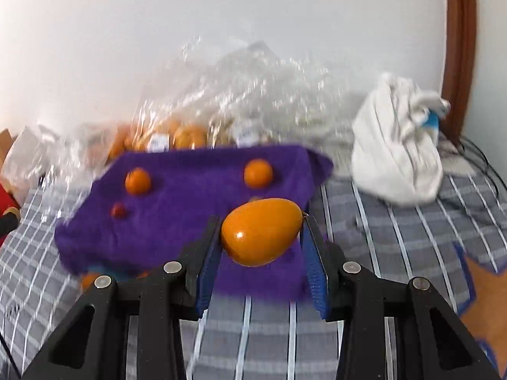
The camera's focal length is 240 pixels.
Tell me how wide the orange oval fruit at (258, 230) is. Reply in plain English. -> The breadth of the orange oval fruit at (258, 230) is about 0.029 meters.
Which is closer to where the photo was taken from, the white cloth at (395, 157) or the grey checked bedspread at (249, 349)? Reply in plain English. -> Of the white cloth at (395, 157) and the grey checked bedspread at (249, 349), the lower depth value goes to the grey checked bedspread.
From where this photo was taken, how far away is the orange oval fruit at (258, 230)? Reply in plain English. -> The depth of the orange oval fruit at (258, 230) is 0.101 meters.
